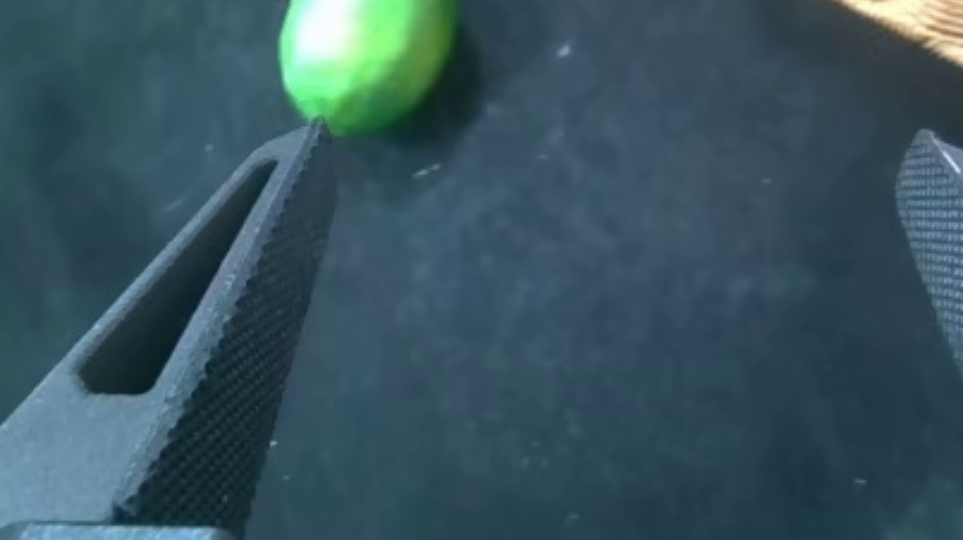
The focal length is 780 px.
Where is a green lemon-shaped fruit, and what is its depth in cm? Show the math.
Pixel: (369, 25)
Endpoints: (283, 28), (455, 28)
Apparent span = 455 - 283 = 172 px
True span ≈ 6.3 cm
Distance from the camera = focal length * true span / apparent span = 780 * 6.3 / 172 = 28.6 cm
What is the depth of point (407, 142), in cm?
31.8
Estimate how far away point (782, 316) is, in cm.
25.0
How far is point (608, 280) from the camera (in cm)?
27.2
